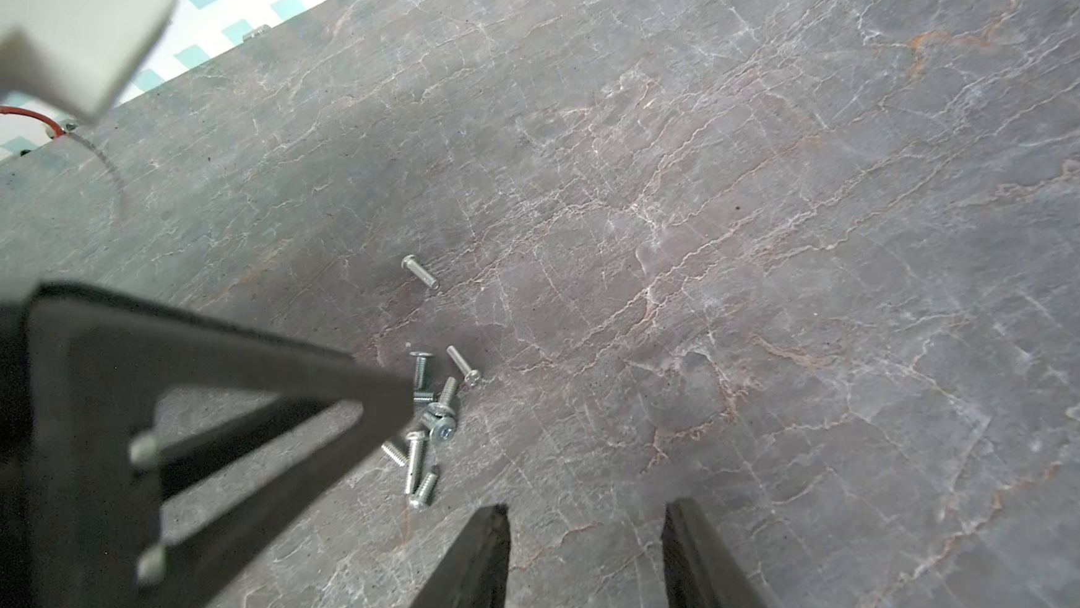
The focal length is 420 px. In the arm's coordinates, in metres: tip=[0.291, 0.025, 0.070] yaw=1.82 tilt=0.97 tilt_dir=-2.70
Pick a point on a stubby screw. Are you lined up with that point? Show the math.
Stubby screw: pixel (418, 437)
Where the gripper would land if lowered vertically: (634, 537)
Offset right in the picture: about -0.092 m
Offset up in the picture: about 0.035 m
Picture right, in the arm's axes = (cos(yaw), sin(yaw)) = (cos(1.82), sin(1.82)) = (-0.247, 0.969)
Picture up, in the arm's axes = (-sin(yaw), cos(yaw)) = (-0.969, -0.247)
Move = offset right * picture right + offset up * picture up = -0.092 * (-0.247, 0.969) + 0.035 * (-0.969, -0.247) = (-0.011, -0.098) m
New position = tip + move = (0.291, 0.025) + (-0.011, -0.098) = (0.280, -0.073) m
Distance to move = sqrt((-0.011)^2 + (-0.098)^2) = 0.099 m
Lined up (within 0.02 m)? 0.099 >= 0.02, so no
